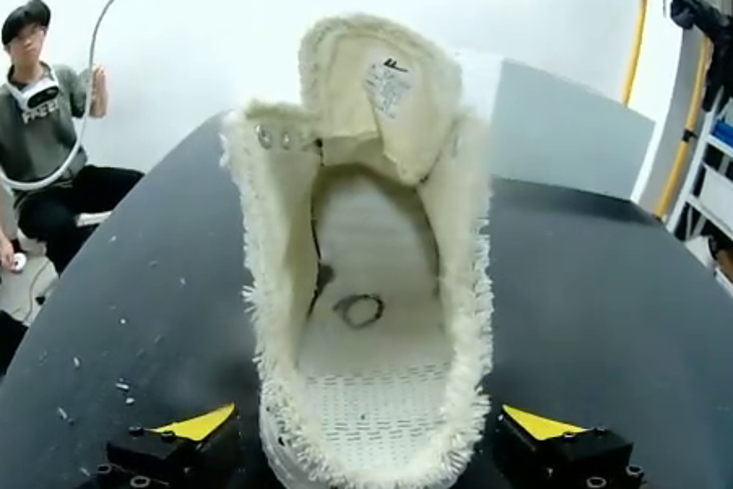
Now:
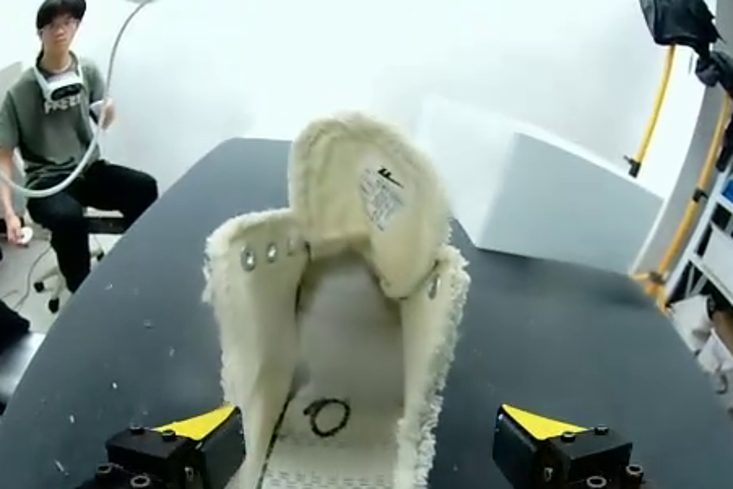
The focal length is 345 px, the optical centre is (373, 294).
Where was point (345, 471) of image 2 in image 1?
[388, 361]
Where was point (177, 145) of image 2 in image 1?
[161, 139]
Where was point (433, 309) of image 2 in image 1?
[459, 166]
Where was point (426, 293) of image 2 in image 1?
[448, 155]
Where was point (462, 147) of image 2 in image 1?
hidden
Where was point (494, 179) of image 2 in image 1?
[488, 107]
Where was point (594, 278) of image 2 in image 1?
[597, 201]
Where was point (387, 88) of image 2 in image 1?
hidden
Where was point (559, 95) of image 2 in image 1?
[538, 49]
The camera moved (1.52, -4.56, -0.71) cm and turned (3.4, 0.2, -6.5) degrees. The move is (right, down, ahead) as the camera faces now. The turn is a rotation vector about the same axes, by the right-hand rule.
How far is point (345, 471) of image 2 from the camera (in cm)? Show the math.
Same point in image 1: (388, 361)
Lens distortion: too large to triangulate
Depth ≈ 14.3 cm
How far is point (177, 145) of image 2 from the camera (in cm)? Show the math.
Same point in image 1: (161, 139)
Lens distortion: too large to triangulate
Depth ≈ 136.0 cm
